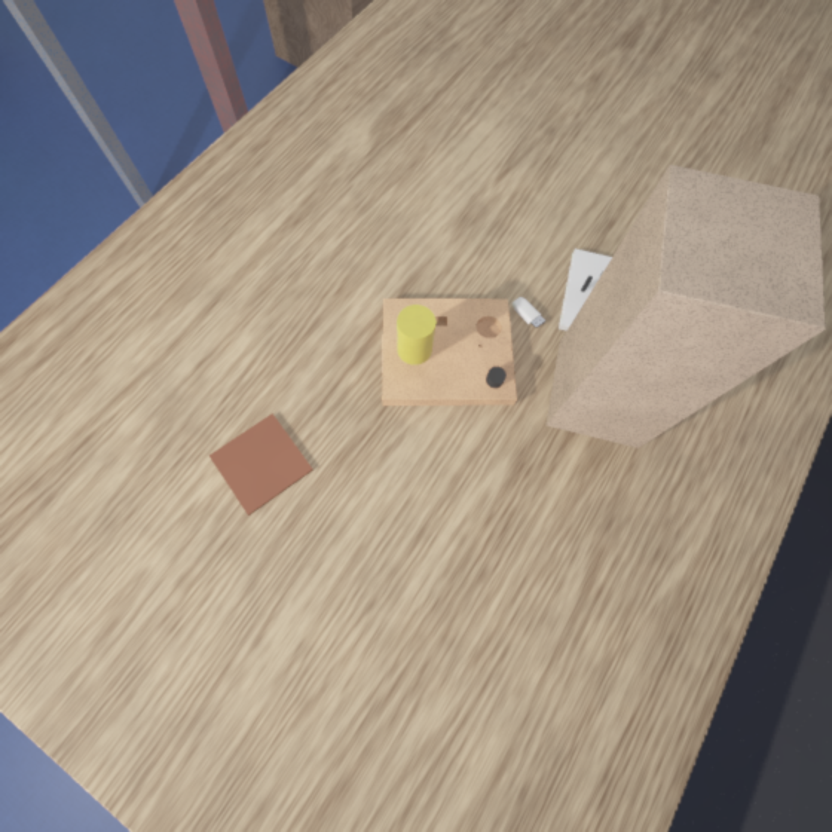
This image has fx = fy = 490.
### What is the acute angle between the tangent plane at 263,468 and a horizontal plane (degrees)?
0 deg

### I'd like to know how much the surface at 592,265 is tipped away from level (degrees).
1 deg

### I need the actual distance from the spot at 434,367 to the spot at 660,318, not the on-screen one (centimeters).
25 centimetres

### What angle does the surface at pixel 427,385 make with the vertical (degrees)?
90 deg

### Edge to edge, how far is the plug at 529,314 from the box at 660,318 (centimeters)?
3 centimetres

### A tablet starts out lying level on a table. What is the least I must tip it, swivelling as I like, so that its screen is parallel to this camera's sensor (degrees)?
20 deg

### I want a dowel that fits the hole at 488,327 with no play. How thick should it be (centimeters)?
3 centimetres

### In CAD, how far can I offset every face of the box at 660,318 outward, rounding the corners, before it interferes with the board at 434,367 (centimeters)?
4 centimetres

